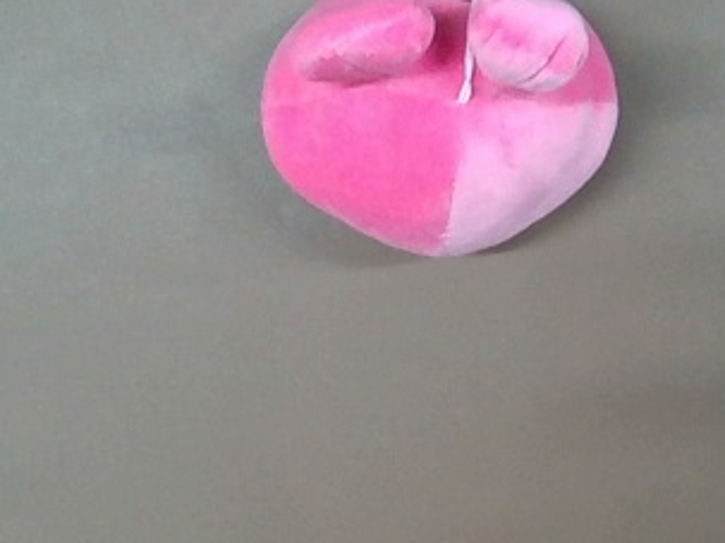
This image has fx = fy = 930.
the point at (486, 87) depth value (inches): 18.0
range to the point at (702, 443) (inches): 22.0
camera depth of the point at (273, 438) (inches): 23.0
